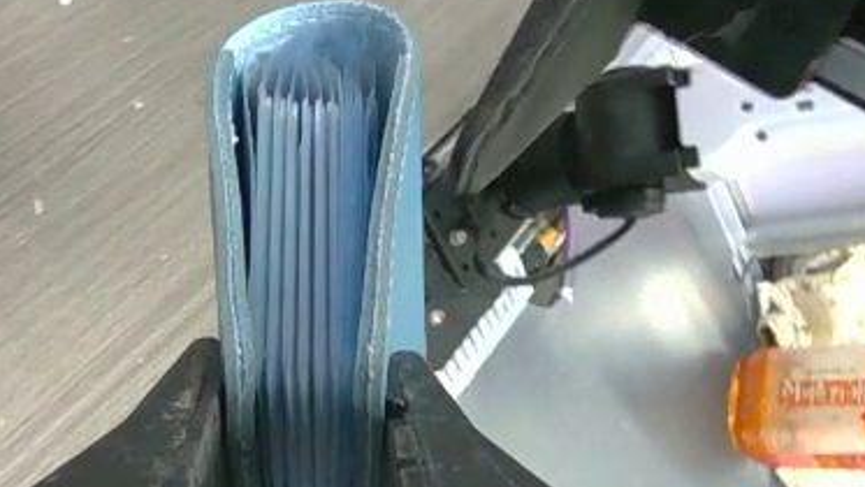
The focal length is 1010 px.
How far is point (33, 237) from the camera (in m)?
0.457
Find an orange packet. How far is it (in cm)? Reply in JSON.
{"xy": [833, 404], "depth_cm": 81.1}
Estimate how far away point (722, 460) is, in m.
0.869
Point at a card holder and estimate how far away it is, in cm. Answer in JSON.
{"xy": [316, 228], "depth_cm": 12.9}
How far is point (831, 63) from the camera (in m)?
0.212
